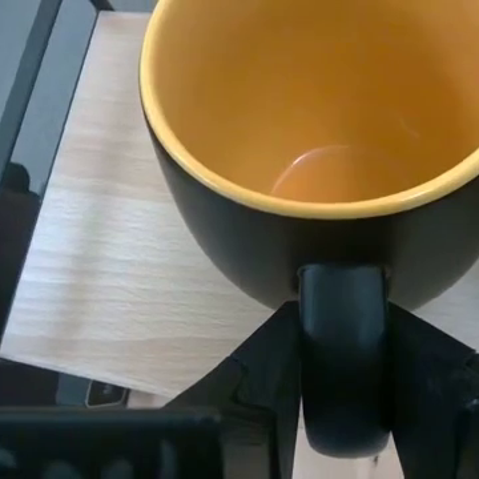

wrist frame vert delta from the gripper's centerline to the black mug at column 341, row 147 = 1.3in up
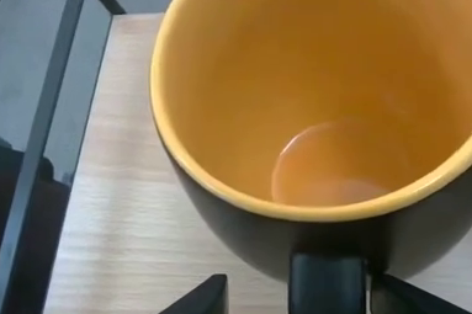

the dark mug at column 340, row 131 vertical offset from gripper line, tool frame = 1.3in up
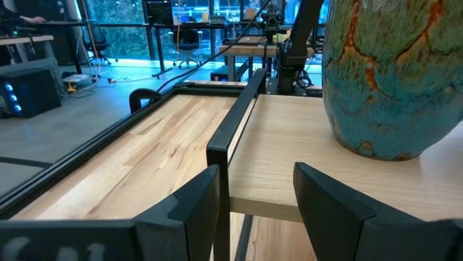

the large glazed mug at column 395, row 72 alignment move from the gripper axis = 2.9in to the right, then 1.7in up
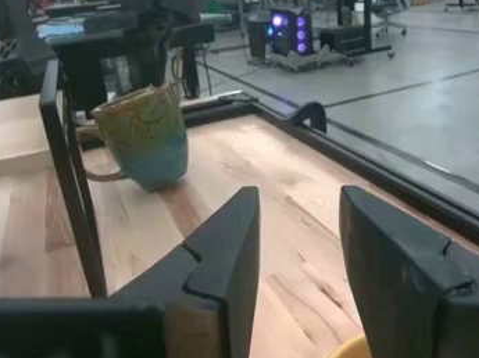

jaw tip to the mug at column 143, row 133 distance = 15.9in
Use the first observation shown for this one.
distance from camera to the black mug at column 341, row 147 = 6.2in
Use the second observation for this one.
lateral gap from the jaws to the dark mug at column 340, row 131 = 0.8in to the right
